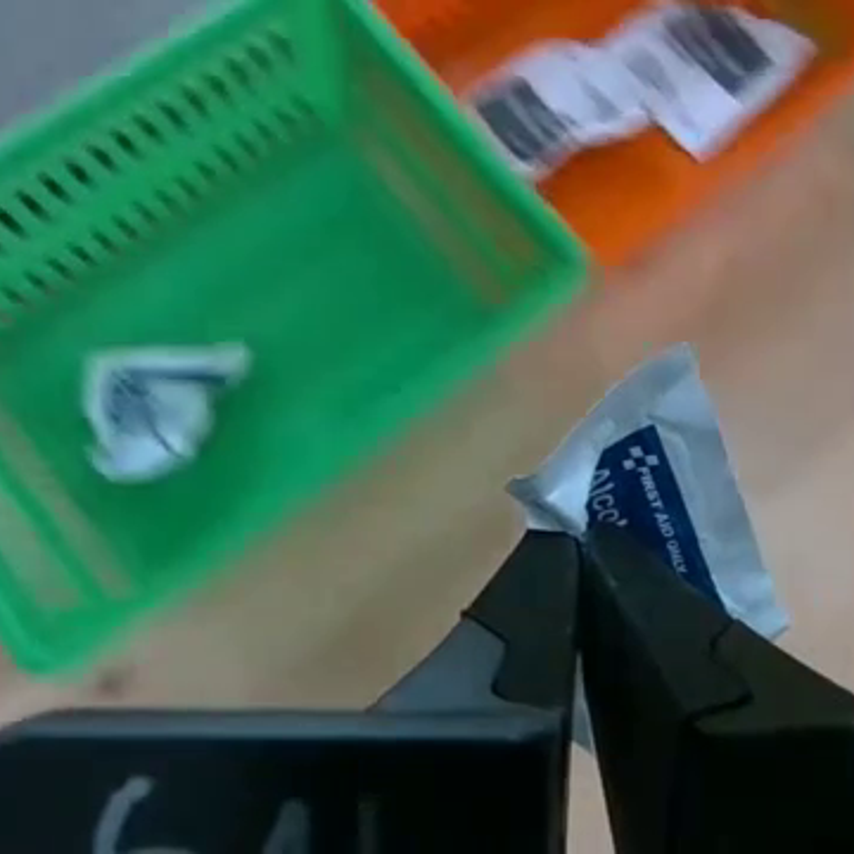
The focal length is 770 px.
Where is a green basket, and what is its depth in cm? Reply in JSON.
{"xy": [259, 198], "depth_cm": 23.7}
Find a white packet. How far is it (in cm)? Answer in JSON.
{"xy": [561, 103], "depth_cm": 24.9}
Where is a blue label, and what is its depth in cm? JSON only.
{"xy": [634, 496], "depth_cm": 10.4}
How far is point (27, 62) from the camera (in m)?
0.250
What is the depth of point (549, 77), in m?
0.251
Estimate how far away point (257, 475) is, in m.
0.220
